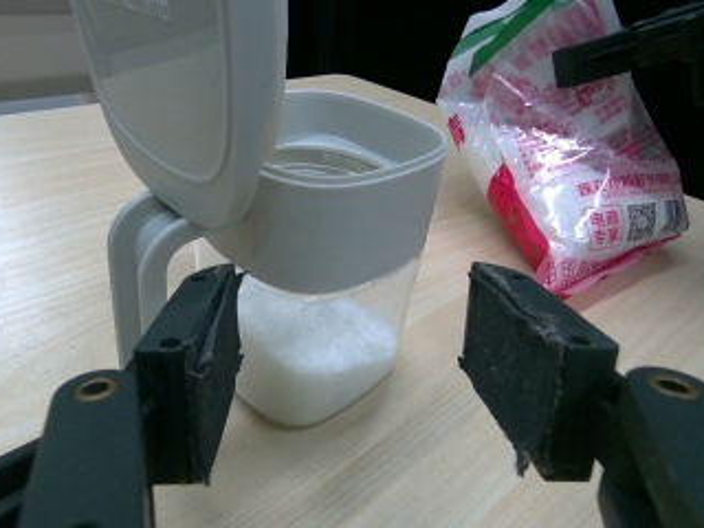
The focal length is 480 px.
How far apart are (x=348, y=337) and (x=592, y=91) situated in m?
0.242

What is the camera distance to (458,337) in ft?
0.761

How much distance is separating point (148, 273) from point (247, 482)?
0.257ft

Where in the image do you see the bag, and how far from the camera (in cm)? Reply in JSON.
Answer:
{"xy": [573, 155], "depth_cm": 30.1}

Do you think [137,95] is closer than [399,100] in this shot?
Yes

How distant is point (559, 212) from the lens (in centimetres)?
28.3

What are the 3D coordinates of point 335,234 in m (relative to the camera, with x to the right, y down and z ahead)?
(-0.005, -0.008, 0.133)

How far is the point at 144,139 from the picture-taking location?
11.8cm

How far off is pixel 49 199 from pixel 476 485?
0.285 metres

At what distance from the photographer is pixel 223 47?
0.265ft

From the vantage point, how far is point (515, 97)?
12.34 inches

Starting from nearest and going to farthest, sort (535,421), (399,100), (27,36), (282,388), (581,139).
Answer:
(535,421) → (282,388) → (581,139) → (399,100) → (27,36)

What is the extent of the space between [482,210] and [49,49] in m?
1.489

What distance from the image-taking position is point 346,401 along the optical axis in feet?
0.582

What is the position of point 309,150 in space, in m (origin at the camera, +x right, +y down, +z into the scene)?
(-0.017, -0.044, 0.184)

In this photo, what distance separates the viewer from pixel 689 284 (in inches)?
12.21

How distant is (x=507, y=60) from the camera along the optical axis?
31.2 centimetres

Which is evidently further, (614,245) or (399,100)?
(399,100)
